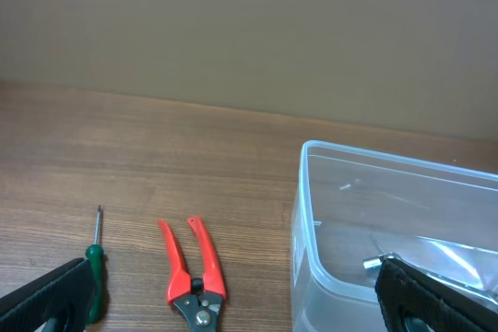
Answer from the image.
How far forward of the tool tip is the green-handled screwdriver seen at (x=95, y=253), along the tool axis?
140 mm
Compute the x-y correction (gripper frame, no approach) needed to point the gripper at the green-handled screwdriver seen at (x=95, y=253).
131 mm left / 119 mm down
